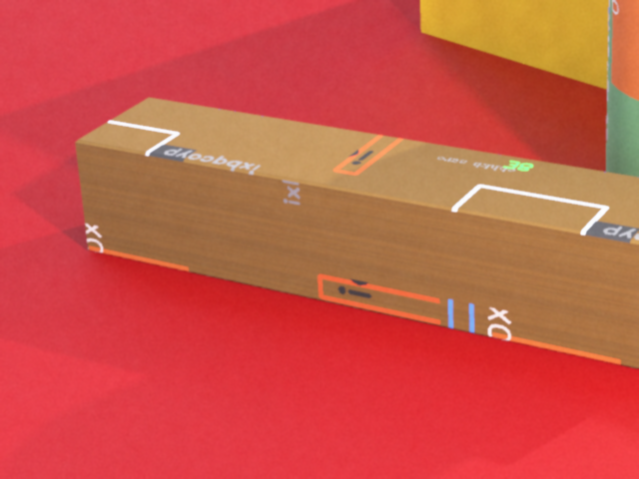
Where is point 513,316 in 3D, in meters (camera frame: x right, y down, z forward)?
(0.055, 0.022, 0.502)

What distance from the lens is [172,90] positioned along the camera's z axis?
2.316ft

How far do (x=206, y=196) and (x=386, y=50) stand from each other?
21.4 centimetres

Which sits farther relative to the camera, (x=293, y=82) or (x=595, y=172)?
(x=293, y=82)

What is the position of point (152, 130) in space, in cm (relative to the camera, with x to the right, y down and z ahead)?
(-5.3, -3.5, 56.2)

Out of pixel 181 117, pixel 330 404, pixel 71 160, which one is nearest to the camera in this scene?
pixel 330 404

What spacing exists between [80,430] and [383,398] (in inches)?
3.25

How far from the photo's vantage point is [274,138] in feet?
1.808

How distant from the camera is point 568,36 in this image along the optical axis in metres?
0.688

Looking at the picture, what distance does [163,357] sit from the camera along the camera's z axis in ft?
1.670

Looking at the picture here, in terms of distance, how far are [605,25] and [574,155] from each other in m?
0.071

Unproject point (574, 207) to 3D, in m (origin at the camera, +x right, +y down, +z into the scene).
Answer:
(0.071, -0.009, 0.494)

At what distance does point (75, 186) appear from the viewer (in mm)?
624

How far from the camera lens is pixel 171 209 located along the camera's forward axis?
550mm

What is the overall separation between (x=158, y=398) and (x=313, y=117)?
0.209m

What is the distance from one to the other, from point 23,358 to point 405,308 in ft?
0.369

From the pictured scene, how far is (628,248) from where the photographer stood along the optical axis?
1.555ft

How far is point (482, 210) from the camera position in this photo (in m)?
0.495

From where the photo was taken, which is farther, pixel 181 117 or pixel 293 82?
pixel 293 82

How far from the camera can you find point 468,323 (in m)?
0.511

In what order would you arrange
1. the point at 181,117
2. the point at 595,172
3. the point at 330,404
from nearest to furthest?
1. the point at 330,404
2. the point at 595,172
3. the point at 181,117

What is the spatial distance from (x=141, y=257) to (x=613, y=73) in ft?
0.524
